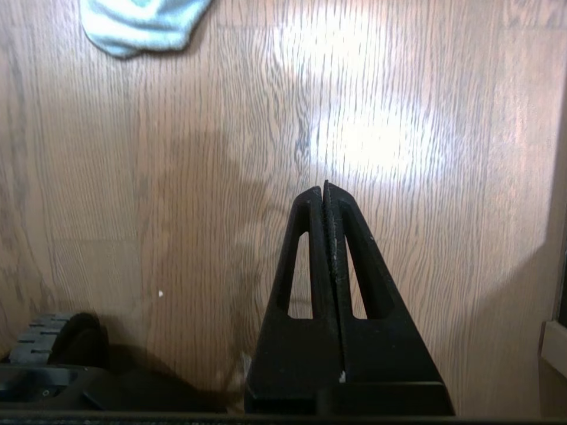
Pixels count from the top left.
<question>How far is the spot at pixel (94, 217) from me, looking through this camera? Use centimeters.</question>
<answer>Roughly 55.8cm.</answer>
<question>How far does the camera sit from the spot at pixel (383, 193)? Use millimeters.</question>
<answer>It's roughly 543mm from the lens.</answer>
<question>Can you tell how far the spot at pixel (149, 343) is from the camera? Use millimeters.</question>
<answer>Maybe 587mm.</answer>
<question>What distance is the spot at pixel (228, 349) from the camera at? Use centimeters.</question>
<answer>The camera is 58.5cm from the spot at pixel (228, 349).</answer>
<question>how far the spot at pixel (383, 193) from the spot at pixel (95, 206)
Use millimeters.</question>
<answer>They're about 415mm apart.</answer>
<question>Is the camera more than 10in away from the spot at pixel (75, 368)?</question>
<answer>yes</answer>
